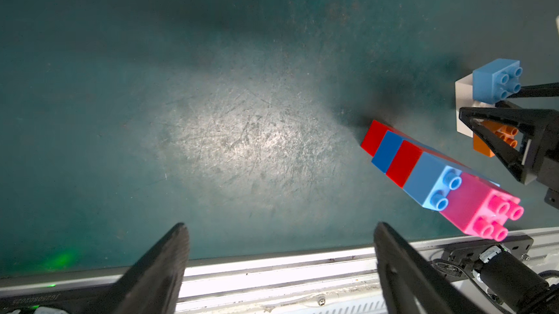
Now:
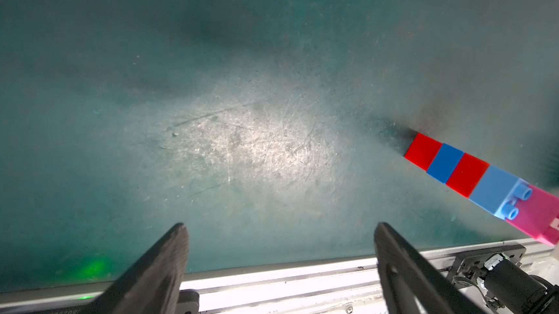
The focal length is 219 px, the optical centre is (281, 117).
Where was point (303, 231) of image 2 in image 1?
[256, 224]
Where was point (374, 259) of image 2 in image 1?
[347, 252]
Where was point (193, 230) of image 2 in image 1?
[139, 225]
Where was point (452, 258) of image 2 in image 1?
[440, 251]
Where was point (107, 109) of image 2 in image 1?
[30, 115]
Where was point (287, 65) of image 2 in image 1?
[206, 60]
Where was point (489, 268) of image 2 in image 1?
[485, 261]
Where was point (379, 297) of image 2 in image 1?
[355, 290]
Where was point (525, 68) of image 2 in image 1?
[502, 41]
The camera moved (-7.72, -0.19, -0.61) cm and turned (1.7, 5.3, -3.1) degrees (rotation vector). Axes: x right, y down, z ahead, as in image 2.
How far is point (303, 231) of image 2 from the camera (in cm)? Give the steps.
Match in image 1: (256, 224)
Lens distortion: small, but non-square pixels can throw off triangulation
Depth ≈ 23.3 cm
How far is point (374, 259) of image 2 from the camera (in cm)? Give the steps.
Match in image 1: (347, 252)
Lens distortion: small, but non-square pixels can throw off triangulation
Depth ≈ 28.6 cm
